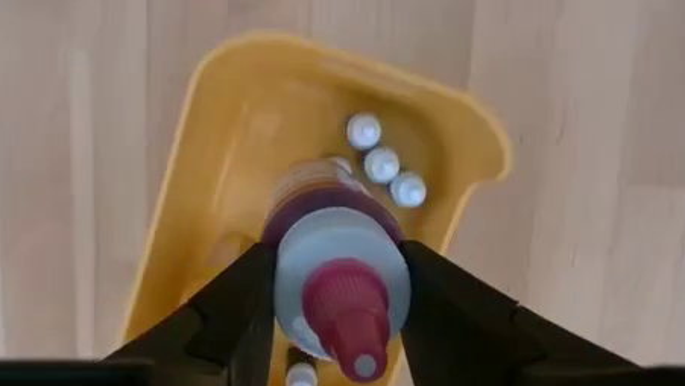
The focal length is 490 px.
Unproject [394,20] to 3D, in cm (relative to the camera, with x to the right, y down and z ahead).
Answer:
(2.9, -9.9, 28.5)

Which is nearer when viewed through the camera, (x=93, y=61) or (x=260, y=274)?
(x=260, y=274)

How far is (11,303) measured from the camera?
29.1cm

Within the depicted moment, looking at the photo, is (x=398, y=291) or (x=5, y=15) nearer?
(x=398, y=291)

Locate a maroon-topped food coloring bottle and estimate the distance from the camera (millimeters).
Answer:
[334, 284], 87 millimeters

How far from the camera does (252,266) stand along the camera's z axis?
90 mm

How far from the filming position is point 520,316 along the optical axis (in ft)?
0.245

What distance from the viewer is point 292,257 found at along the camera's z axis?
92 millimetres

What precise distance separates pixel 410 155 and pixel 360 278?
0.691 ft

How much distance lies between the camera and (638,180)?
312mm

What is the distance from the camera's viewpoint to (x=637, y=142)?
0.308 meters

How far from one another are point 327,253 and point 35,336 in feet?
0.955

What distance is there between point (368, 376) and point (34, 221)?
0.284 m

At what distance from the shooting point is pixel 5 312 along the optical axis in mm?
291

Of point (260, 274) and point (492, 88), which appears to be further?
point (492, 88)

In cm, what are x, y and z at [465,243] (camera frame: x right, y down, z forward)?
(7.4, 3.1, 30.9)

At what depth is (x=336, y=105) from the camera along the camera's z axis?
28.7 cm

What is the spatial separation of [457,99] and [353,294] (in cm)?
15.1
